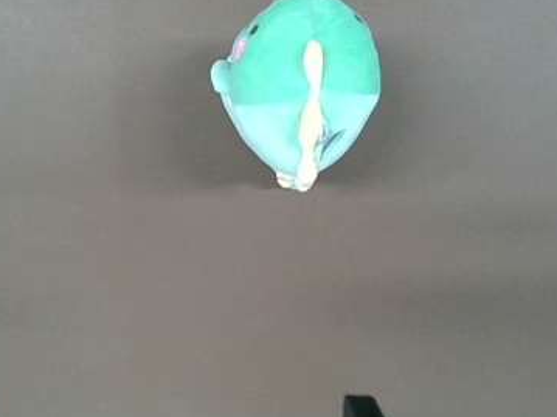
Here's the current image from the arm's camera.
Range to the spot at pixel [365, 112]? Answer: About 40.5 centimeters
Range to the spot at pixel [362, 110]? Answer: About 40.0 centimeters
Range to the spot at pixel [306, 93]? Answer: About 38.0 centimeters
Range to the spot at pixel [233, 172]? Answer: About 57.4 centimeters
